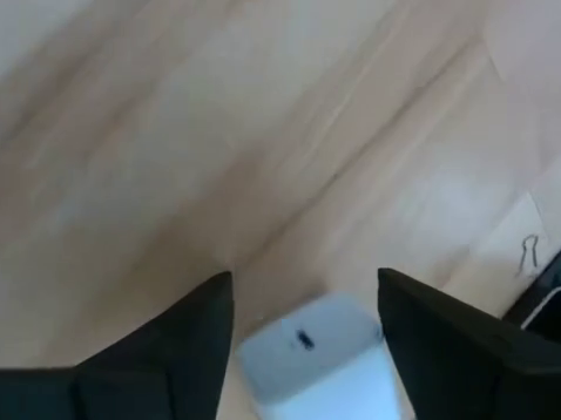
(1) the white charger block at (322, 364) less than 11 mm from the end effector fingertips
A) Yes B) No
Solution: B)
